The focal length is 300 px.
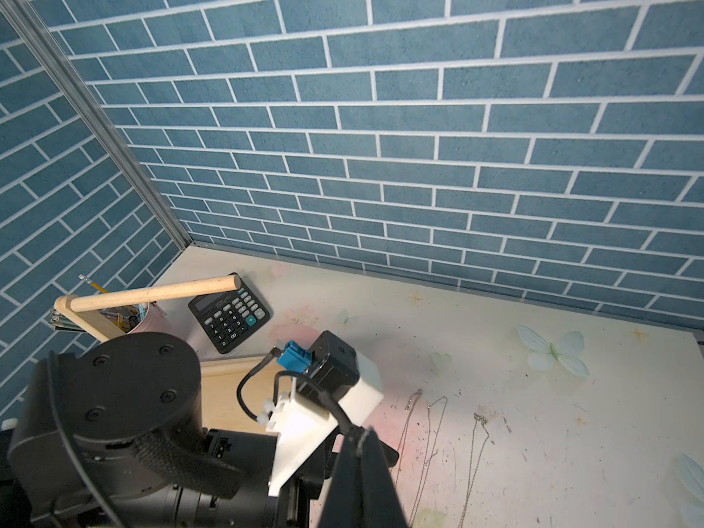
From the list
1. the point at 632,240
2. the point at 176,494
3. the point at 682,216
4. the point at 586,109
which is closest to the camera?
the point at 176,494

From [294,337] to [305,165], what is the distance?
1.033ft

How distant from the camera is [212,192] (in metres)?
0.711

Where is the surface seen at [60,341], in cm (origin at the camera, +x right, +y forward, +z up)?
(-63.9, 64.5, -15.8)

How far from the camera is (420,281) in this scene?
659mm

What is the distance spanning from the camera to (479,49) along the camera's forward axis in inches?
14.31

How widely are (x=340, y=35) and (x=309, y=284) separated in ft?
1.446

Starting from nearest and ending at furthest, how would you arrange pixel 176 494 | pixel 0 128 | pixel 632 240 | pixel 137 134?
pixel 176 494
pixel 632 240
pixel 0 128
pixel 137 134

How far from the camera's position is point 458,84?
394 millimetres

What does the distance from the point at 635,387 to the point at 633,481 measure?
5.26 inches

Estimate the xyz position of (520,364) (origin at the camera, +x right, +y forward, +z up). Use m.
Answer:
(0.290, 0.505, -0.162)

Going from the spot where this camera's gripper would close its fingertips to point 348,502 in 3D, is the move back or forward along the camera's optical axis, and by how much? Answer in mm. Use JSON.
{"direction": "back", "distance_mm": 29}

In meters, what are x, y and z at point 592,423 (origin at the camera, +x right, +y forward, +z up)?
(0.359, 0.434, -0.223)

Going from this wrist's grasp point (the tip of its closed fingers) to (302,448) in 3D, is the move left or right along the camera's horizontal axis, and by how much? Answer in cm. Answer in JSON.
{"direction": "left", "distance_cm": 3.2}

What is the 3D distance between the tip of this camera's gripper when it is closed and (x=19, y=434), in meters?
0.139

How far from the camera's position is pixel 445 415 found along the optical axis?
0.467 m

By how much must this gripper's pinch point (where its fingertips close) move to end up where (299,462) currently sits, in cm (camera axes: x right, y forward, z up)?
(-3.4, 8.9, -6.3)

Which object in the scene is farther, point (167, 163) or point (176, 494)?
point (167, 163)

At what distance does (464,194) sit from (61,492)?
1.721 ft

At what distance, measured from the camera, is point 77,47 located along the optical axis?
0.555 m

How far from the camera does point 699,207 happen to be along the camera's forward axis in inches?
15.58

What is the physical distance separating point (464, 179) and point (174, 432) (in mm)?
476

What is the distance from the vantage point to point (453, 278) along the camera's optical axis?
0.635m

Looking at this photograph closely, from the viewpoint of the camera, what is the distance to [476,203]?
1.641 ft

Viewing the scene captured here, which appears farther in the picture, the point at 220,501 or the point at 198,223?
the point at 198,223

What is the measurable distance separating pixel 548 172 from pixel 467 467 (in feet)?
1.355

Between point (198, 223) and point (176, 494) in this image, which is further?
point (198, 223)
